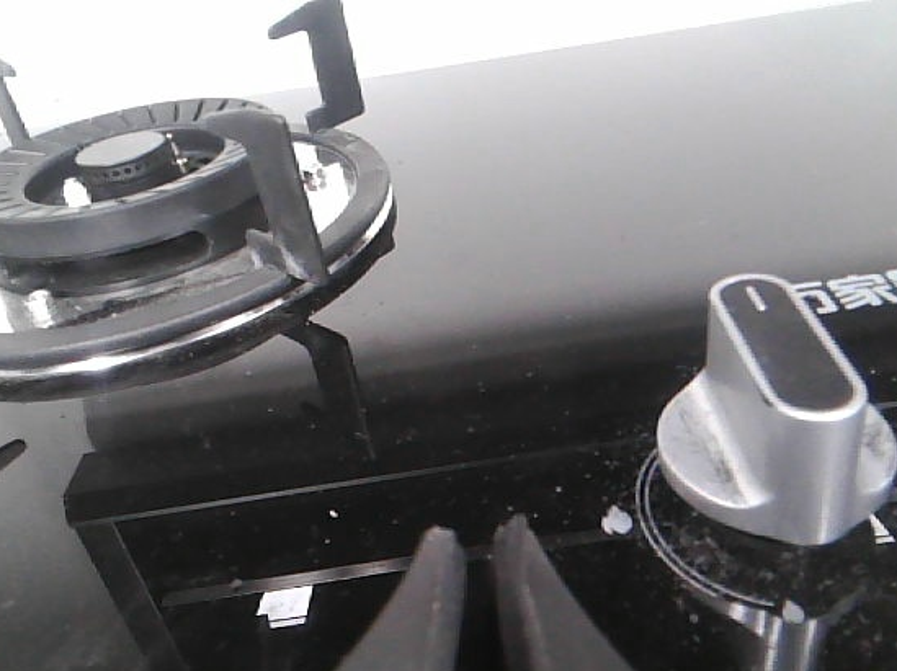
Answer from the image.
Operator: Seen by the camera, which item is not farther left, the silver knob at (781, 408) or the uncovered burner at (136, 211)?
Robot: the silver knob
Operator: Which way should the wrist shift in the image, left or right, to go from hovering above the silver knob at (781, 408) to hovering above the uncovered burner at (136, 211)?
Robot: left
